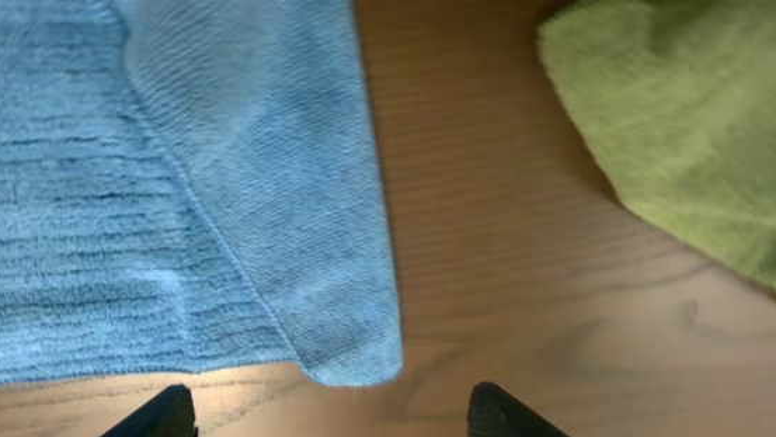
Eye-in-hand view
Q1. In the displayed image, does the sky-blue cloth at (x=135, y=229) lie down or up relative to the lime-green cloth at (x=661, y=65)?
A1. Down.

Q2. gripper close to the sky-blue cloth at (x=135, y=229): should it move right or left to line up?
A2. Left.

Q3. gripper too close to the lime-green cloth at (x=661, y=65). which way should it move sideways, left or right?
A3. Left.

